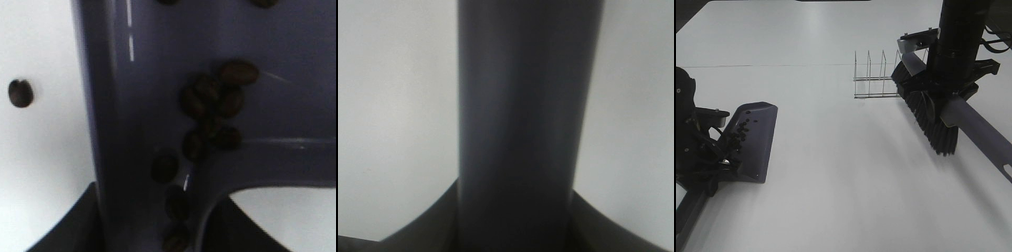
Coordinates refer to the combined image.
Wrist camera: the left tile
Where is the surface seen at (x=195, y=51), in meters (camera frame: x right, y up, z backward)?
(0.007, 0.020, -0.118)

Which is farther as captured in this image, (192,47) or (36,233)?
(36,233)

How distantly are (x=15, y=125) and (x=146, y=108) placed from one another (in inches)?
1.88

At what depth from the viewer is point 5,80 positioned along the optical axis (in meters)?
0.137

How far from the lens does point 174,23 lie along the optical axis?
0.115m

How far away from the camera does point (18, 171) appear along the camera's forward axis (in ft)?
0.501

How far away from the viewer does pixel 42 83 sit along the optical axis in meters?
0.137

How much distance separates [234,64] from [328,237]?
0.261ft

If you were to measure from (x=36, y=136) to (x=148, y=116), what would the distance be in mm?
43

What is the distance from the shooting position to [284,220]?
0.153 m

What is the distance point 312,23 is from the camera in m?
0.111

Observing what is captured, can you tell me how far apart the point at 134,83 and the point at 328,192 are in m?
0.075

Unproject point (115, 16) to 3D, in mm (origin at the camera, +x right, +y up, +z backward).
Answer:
(-14, 30, -118)

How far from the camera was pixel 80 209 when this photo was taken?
10.5 centimetres

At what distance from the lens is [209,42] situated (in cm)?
11.6
